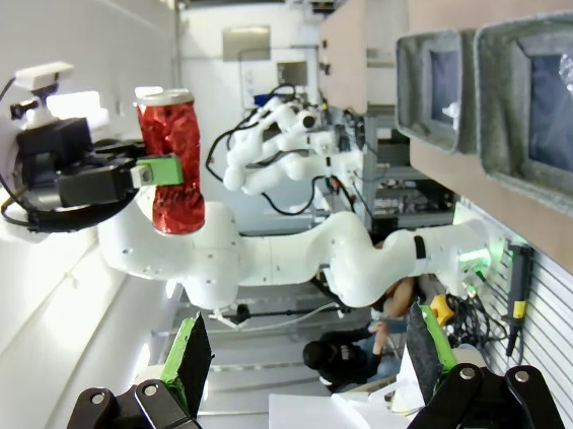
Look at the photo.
Seen from the camera, the surface at <509, 241> lies at a depth of 0.7 m.
From the camera's viewpoint, the farther of the surface at <95, 46> and the surface at <288, 18> is the surface at <288, 18>.
From the lens, the surface at <298, 80> is about 5.7 m away.
Of the pair the surface at <97, 103> and the surface at <218, 382>, the one farther out is the surface at <218, 382>.
From the viewpoint of this photo, the surface at <477, 251> is 0.8 m away.
A string stretched from the surface at <288, 18> to the surface at <298, 80> would measure 1.0 m.
From the surface at <95, 46> to the surface at <218, 382> it is 3.7 m.
